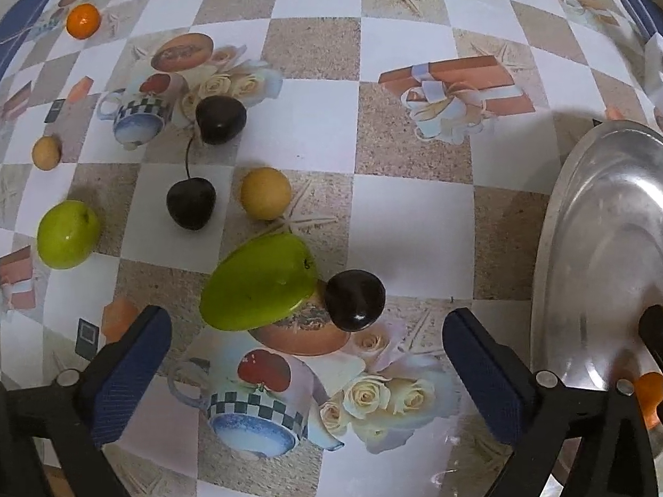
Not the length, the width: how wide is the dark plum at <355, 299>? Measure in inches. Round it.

Something like 1 in.

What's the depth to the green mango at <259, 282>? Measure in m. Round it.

It's roughly 0.13 m from the lens.

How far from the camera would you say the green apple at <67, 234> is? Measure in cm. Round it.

Roughly 15 cm.

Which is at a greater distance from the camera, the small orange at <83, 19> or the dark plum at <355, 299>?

The small orange, it's more distant.

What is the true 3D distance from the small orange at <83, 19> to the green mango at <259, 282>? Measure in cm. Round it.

I'd say 30 cm.

